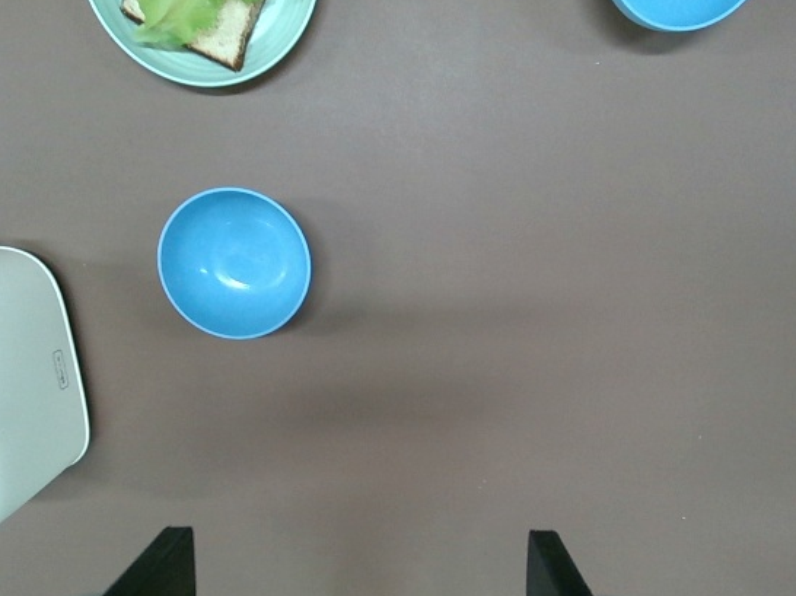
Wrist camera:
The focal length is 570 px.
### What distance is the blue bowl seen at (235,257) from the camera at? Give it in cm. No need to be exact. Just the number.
53

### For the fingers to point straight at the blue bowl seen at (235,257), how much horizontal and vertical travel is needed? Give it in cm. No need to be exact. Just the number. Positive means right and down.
[-15, -10]

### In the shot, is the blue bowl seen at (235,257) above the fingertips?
yes

